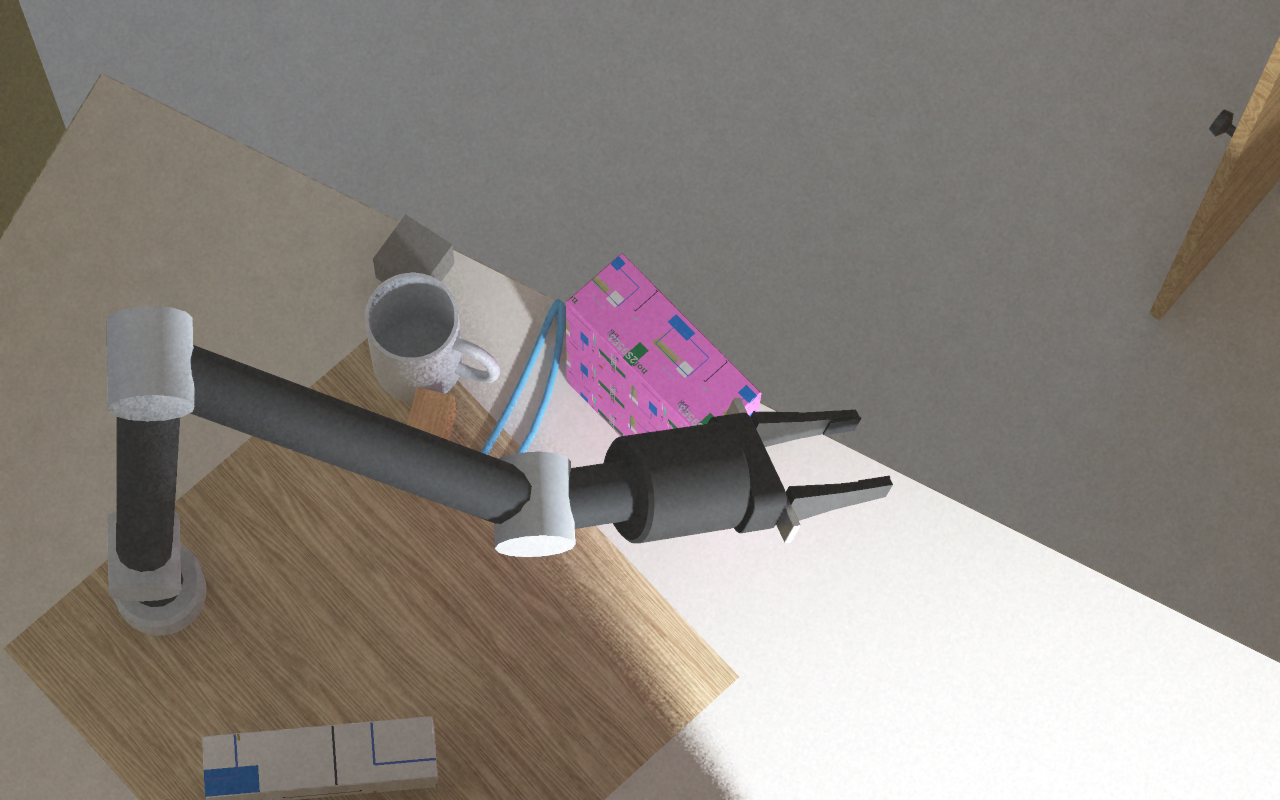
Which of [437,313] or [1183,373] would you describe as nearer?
[437,313]

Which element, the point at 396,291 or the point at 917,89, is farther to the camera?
the point at 917,89

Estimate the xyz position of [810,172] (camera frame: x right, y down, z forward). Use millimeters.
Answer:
(183, -244, 3802)

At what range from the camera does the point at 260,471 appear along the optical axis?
2791mm

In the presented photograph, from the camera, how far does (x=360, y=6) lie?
12.635 feet

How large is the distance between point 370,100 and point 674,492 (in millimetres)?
1502

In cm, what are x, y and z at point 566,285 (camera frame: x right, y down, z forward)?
(-7.8, -12.1, 375.8)

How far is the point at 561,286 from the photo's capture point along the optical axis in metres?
3.76

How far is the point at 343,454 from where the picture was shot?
2291 millimetres

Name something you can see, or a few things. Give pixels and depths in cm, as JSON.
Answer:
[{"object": "box", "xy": [321, 760], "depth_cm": 268.4}, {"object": "mug", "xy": [420, 338], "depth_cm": 282.2}]

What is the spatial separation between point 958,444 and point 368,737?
117.5 cm

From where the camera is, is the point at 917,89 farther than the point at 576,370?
Yes

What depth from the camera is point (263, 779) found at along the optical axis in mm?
2679

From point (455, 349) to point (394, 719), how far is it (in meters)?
0.29

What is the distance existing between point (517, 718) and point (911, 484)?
0.36 metres

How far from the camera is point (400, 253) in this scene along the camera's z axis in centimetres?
280.0

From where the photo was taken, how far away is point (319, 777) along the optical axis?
2680 millimetres

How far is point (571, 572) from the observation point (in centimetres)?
277.0
